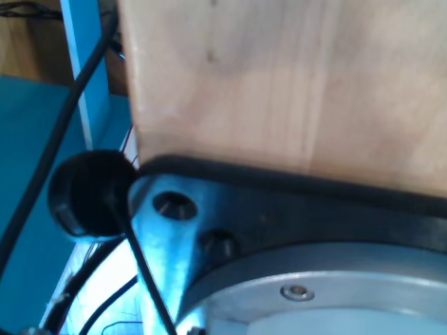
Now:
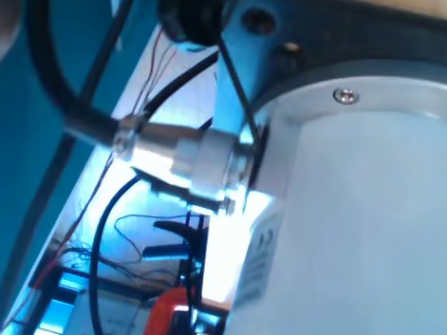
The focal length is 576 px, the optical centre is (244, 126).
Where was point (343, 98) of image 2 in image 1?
[293, 295]
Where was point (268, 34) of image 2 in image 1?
[189, 220]
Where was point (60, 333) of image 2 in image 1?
out of view
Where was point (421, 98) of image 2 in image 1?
[394, 294]
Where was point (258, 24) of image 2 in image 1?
[176, 207]
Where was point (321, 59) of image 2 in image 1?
[261, 244]
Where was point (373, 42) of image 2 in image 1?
[323, 224]
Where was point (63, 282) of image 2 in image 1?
out of view
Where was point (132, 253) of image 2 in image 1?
out of view
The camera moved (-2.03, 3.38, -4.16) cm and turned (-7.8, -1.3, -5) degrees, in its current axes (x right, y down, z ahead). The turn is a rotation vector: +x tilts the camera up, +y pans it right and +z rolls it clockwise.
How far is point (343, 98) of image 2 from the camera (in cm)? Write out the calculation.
Match in image 1: (293, 295)
Lens distortion: small
With the camera's turn undone = (293, 295) rotated by (7.8, 1.3, 5) degrees = (293, 217)
Disparity in y = 217 - 98 = 119 px
Pixels from centre = 217 - 126 = 91 px
Depth = (focal length * move down - pixels from centre * move ahead) / disparity = (576 * 3.38 - 91 * (-4.16)) / 119 = (1946.88 - (-378.56)) / 119 = 2325.44 / 119 = 19.5 cm
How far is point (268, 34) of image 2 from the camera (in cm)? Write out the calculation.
Match in image 1: (189, 220)
Lens distortion: small
With the camera's turn undone = (189, 220) rotated by (7.8, 1.3, 5) degrees = (198, 136)
Disparity in y = 136 - 34 = 102 px
Pixels from centre = 136 - 126 = 10 px
Depth = (focal length * move down - pixels from centre * move ahead) / disparity = (576 * 3.38 - 10 * (-4.16)) / 102 = (1946.88 - (-41.6)) / 102 = 1988.48 / 102 = 19.5 cm
